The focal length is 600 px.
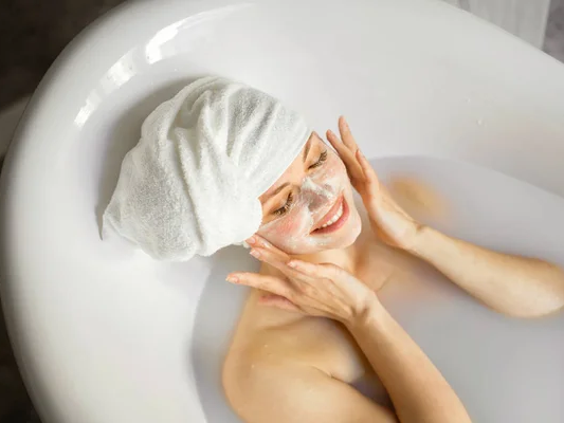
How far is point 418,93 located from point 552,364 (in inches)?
23.9

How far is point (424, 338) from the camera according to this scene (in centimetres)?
120

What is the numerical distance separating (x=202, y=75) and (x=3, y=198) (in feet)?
1.21

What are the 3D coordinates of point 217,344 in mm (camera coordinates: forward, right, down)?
(1101, -119, 244)

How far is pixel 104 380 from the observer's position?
2.71ft

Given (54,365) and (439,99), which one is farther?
(439,99)

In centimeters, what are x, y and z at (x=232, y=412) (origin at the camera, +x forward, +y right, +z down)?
(104, -9, 35)

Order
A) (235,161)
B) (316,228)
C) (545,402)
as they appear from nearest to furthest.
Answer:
(235,161), (316,228), (545,402)

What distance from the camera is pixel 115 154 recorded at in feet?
2.94

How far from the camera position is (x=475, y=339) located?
1.20 metres

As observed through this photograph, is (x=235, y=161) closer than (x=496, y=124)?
Yes

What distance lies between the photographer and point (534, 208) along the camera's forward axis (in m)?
1.26

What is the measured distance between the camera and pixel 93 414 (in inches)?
31.0

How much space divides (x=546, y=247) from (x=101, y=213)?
0.90 m

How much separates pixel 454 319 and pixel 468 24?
572 mm

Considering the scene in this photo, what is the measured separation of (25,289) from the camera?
782mm

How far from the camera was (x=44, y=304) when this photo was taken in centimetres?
79

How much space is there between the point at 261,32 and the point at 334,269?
437mm

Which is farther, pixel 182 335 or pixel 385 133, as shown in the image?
pixel 385 133

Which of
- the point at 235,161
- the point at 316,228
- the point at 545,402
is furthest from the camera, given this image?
the point at 545,402

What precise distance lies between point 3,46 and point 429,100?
1.11 metres

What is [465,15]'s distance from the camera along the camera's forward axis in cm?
108

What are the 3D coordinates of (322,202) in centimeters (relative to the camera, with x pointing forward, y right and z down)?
(86, 6, -1)
